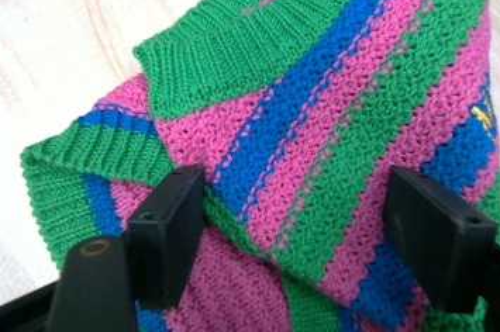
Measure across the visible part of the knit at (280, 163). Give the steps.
Actual span ~ 13.2 cm
Edges: (21, 163), (499, 163)
Span in pixels = 499 - 21 = 478 px
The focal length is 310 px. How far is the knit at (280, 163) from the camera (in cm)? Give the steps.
Depth = focal length * actual span / span in pixels = 310 * 13.2 / 478 = 8.6 cm
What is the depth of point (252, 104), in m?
0.088
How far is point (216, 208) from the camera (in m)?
0.087
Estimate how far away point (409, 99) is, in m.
0.080
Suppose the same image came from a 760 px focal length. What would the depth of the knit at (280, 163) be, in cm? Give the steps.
Depth = focal length * actual span / span in pixels = 760 * 13.2 / 478 = 21.0 cm
